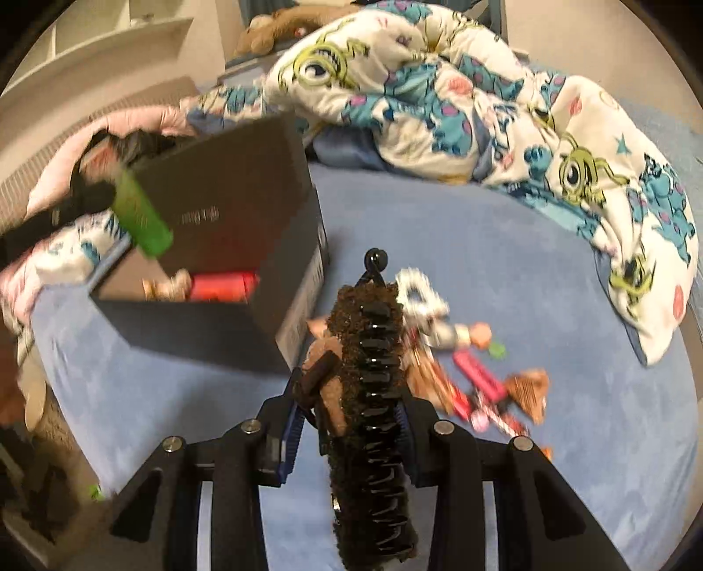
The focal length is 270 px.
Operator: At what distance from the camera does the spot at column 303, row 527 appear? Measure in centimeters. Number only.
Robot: 16.9
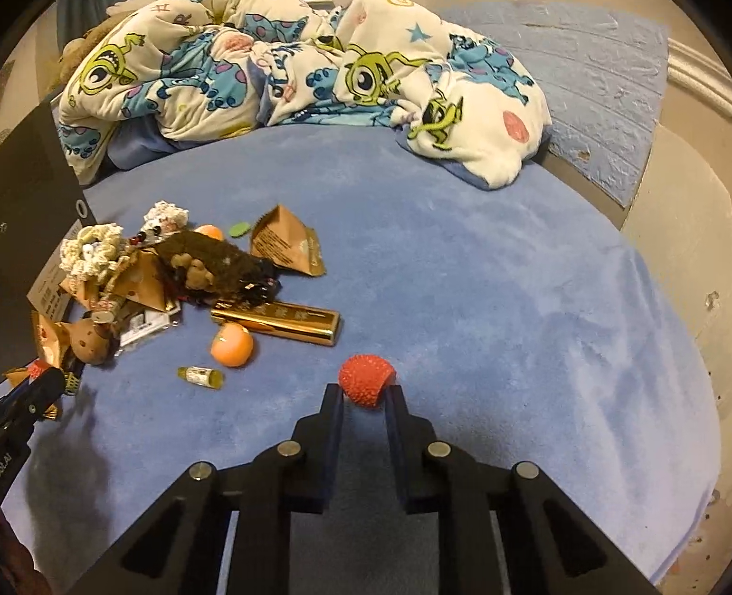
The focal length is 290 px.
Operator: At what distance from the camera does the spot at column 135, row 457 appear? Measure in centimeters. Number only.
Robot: 10.6
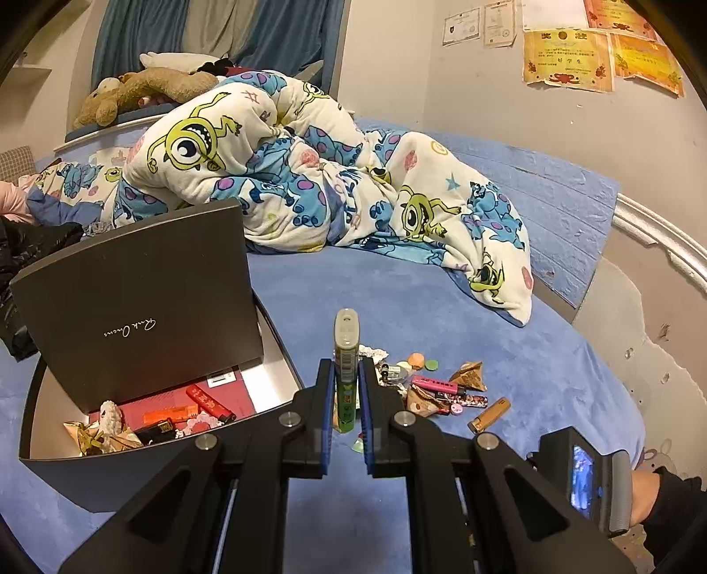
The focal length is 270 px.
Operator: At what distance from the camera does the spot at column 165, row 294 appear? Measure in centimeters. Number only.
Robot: 24.1
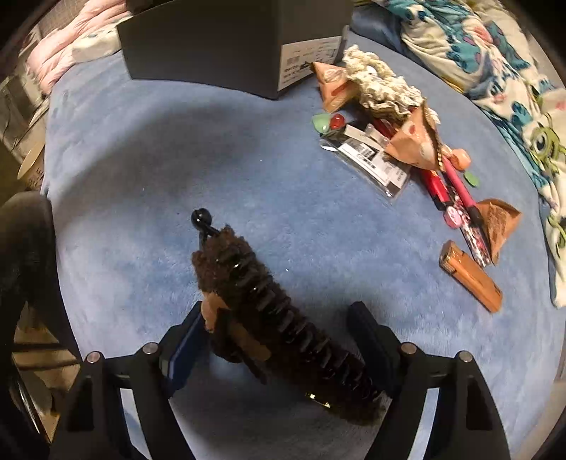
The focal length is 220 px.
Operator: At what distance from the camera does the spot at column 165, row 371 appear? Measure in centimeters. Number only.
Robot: 6.2
